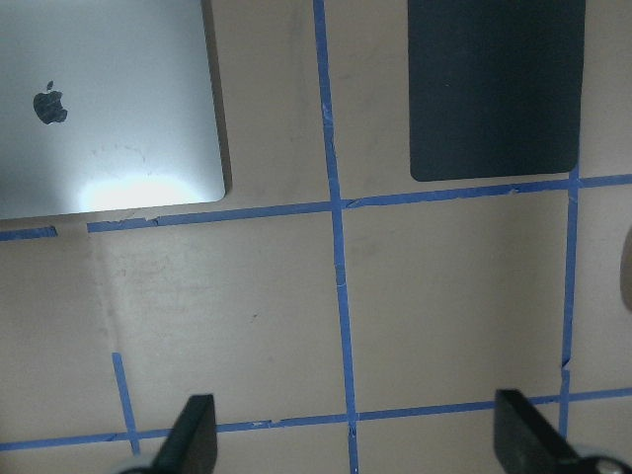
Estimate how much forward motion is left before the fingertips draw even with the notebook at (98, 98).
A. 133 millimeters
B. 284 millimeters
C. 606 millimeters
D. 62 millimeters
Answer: B. 284 millimeters
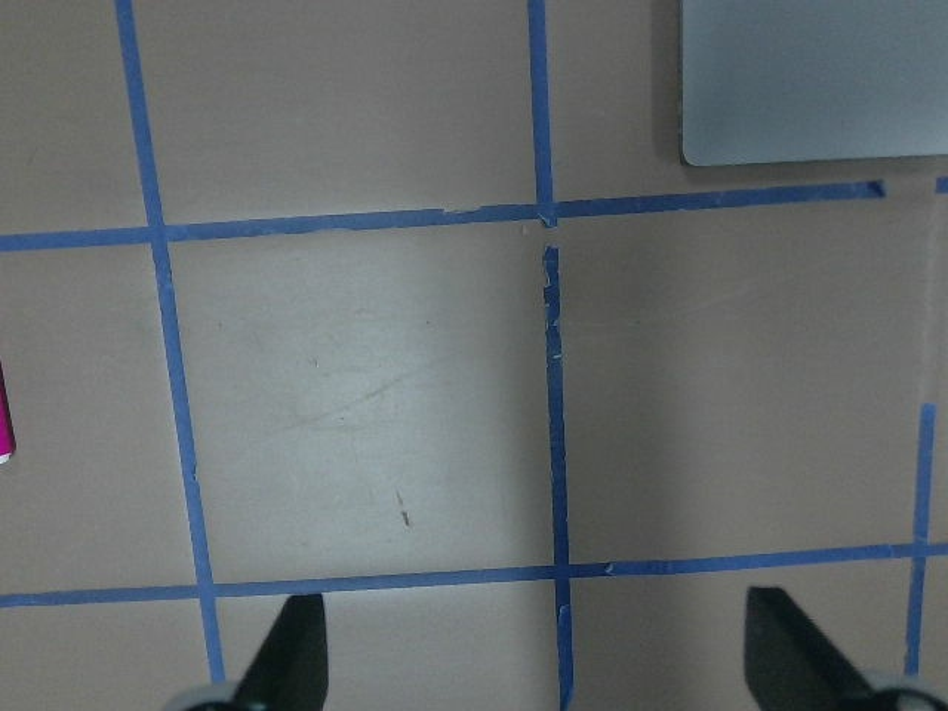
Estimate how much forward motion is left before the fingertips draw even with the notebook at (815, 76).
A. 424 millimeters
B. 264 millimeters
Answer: B. 264 millimeters
